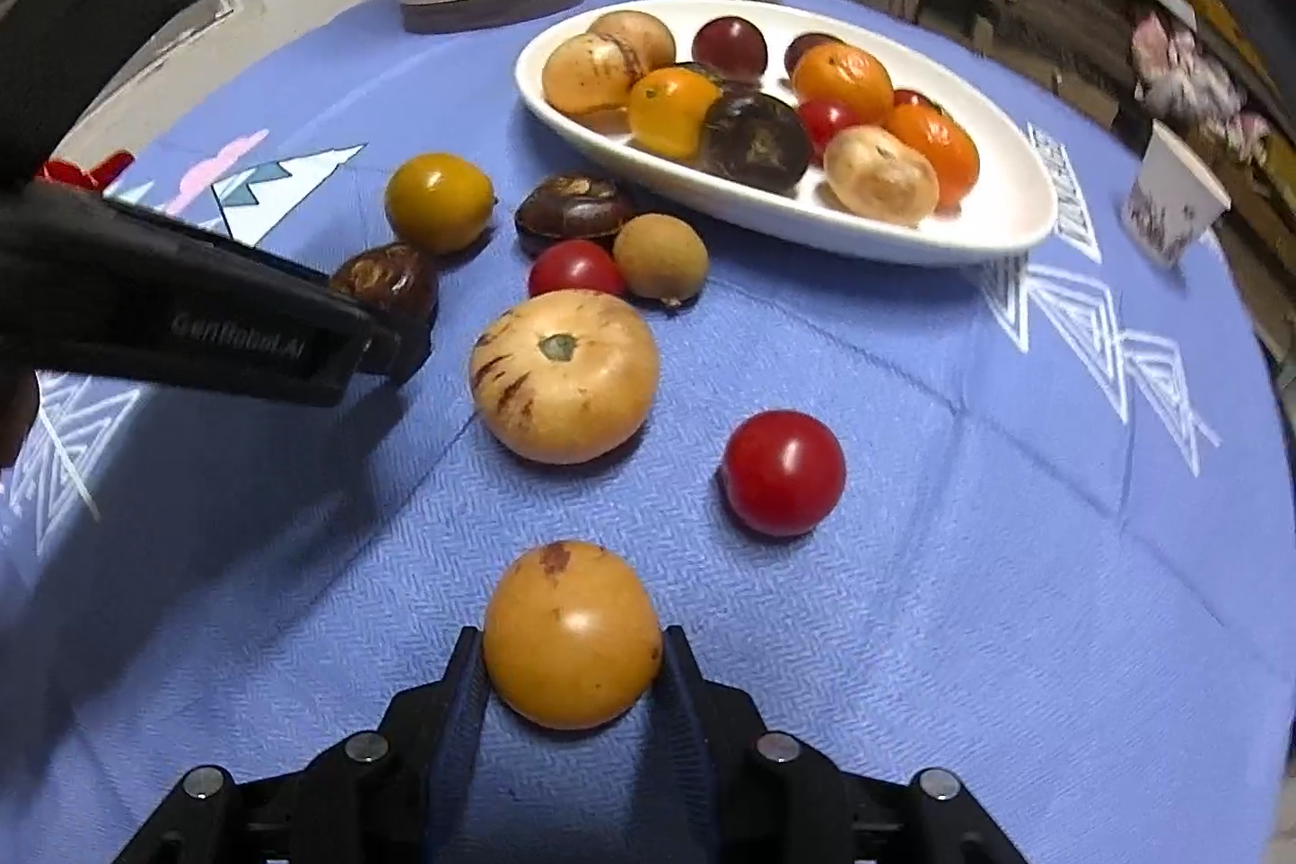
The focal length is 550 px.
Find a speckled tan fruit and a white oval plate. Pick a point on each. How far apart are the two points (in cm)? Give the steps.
Speckled tan fruit: pixel (570, 624), depth: about 10.4 cm
White oval plate: pixel (993, 222), depth: about 15.6 cm
Gap in the image plane: about 22.8 cm
Depth gap = 15.6 - 10.4 = 5.2 cm
Total distance = sqrt(gap in the image plane^2 + depth gap^2) = sqrt(22.8^2 + 5.2^2) = 23.4 cm
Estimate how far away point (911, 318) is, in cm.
15.5
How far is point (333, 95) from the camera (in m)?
0.267
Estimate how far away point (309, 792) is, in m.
0.064
